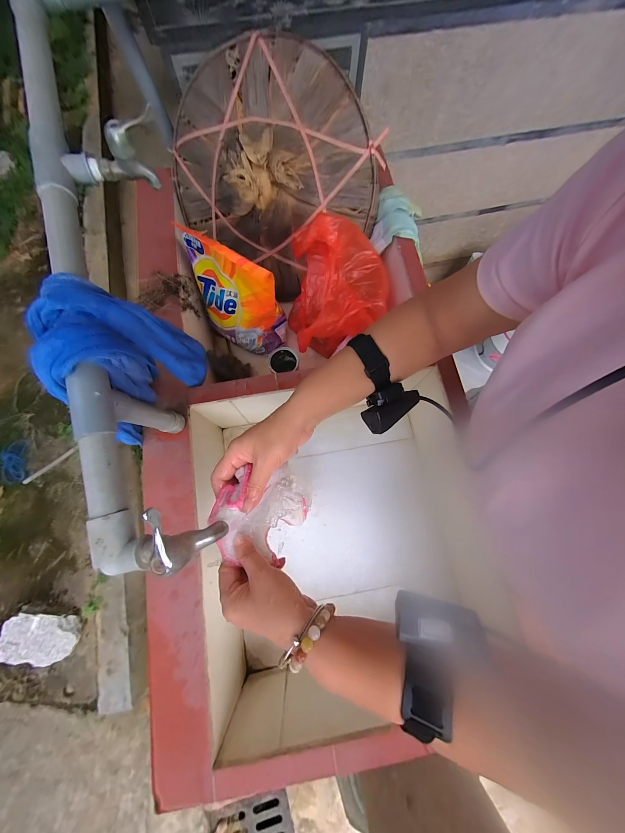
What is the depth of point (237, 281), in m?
0.54
